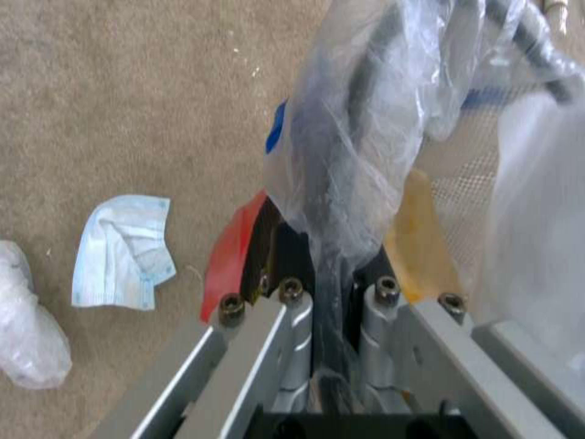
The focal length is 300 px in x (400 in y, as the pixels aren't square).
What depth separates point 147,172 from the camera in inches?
16.10

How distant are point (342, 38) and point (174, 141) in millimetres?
375

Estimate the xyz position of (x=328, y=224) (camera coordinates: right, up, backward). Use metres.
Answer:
(0.012, -0.001, -0.099)

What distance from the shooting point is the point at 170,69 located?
0.437m

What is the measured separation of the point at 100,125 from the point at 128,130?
0.110ft

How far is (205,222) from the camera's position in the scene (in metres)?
0.432

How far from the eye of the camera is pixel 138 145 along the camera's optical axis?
0.409 metres

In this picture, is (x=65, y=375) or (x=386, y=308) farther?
(x=65, y=375)

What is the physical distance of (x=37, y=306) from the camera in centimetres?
31.9

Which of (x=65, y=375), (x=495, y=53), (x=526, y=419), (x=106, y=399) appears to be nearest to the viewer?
(x=526, y=419)

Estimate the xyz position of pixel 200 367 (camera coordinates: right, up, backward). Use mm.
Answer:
(-23, -28, -75)

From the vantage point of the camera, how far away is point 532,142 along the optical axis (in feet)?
0.584

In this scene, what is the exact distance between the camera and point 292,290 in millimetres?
91

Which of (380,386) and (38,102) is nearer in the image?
(380,386)

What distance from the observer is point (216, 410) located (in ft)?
0.192

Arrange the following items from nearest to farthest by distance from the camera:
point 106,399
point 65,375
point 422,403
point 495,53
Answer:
point 422,403 < point 495,53 < point 65,375 < point 106,399

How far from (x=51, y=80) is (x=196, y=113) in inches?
7.04

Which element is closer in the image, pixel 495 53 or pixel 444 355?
pixel 444 355

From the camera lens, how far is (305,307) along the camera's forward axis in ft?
0.293

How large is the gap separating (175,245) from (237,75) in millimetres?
222

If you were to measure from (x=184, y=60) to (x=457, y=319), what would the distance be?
0.465 meters

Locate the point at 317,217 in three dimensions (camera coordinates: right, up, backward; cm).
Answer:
(0.9, 0.1, -10.1)

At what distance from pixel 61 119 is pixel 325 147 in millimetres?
420
